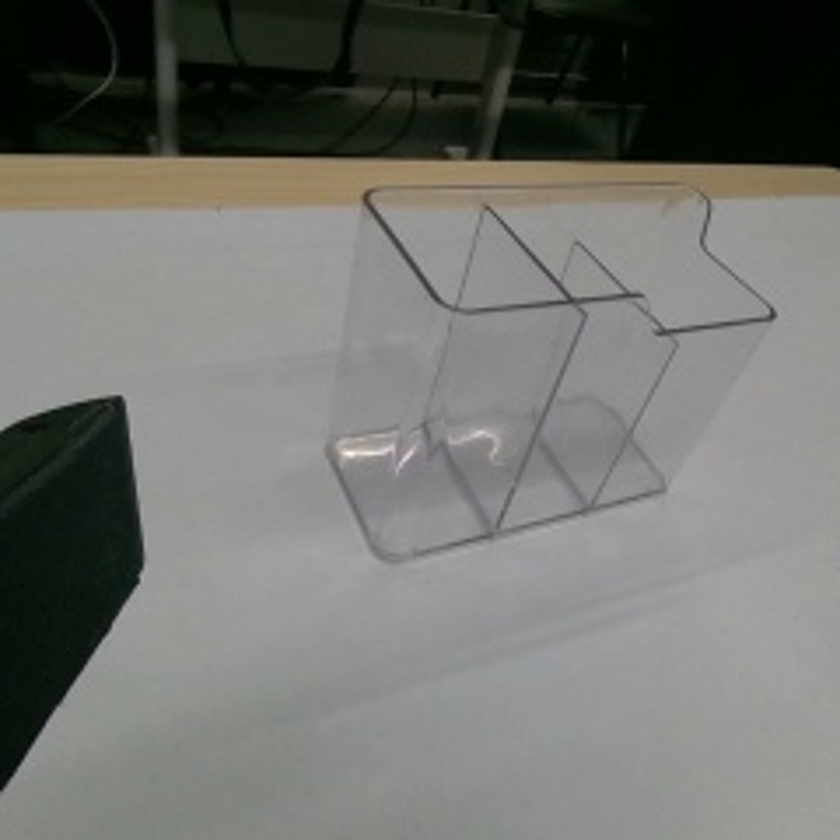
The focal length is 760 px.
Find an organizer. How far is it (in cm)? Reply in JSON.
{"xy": [554, 327], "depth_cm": 19.7}
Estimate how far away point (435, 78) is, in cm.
167.4
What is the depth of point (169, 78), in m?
1.465
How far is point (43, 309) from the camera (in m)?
0.301
